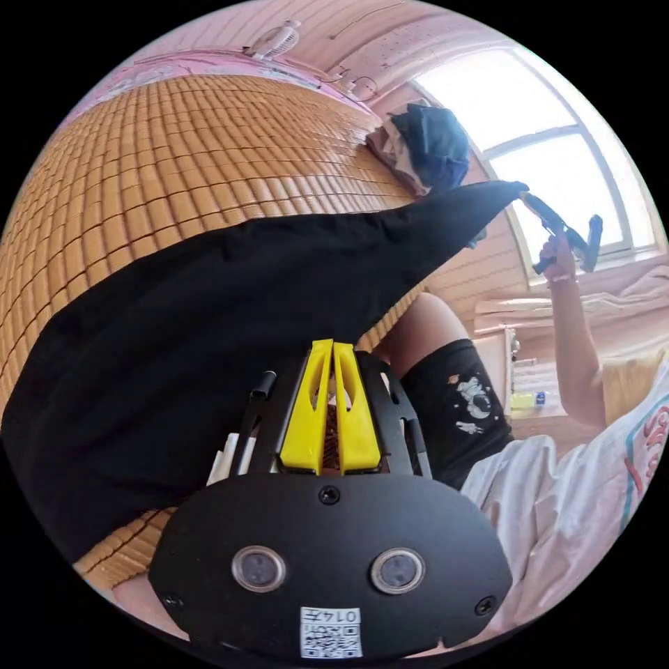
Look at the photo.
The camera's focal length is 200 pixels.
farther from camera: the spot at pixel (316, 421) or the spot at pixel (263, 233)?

the spot at pixel (263, 233)

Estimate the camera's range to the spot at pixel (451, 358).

approx. 28.7 cm

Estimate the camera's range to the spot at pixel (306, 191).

approx. 22.4 cm

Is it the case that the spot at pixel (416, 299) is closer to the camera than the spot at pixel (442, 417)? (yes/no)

no

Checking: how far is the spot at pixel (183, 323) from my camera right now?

approx. 12.2 cm

